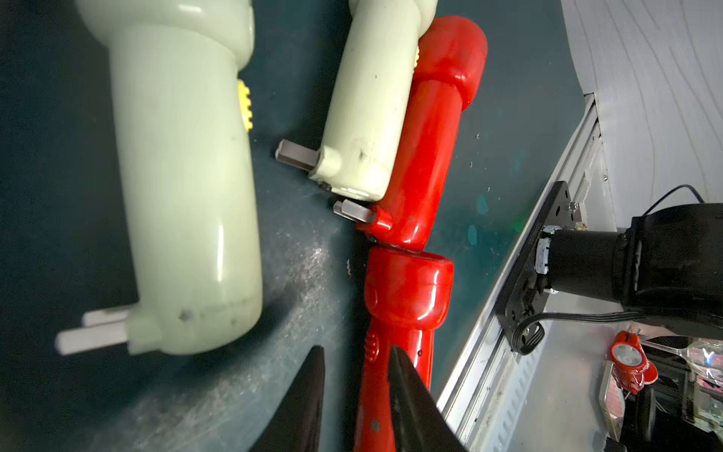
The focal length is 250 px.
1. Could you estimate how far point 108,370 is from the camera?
8.8 centimeters
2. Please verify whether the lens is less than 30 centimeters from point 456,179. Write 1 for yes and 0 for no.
1
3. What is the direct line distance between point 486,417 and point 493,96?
27.0 centimeters
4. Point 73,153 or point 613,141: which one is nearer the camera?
point 73,153
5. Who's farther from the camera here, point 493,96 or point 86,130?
point 493,96
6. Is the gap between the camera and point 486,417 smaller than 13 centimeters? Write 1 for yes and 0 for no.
0
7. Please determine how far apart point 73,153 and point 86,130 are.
0.8 centimeters
